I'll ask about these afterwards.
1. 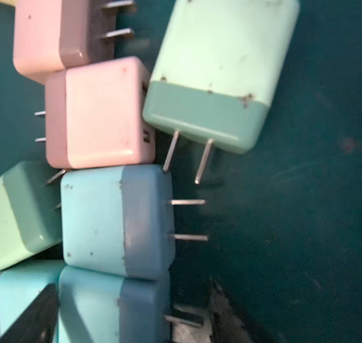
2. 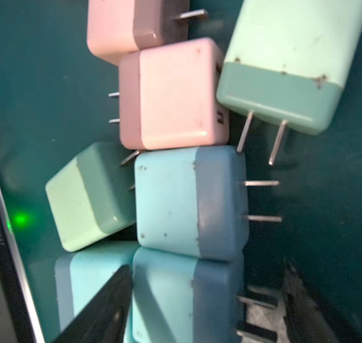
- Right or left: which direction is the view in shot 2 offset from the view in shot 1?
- Left
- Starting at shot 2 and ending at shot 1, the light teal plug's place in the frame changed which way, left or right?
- Left
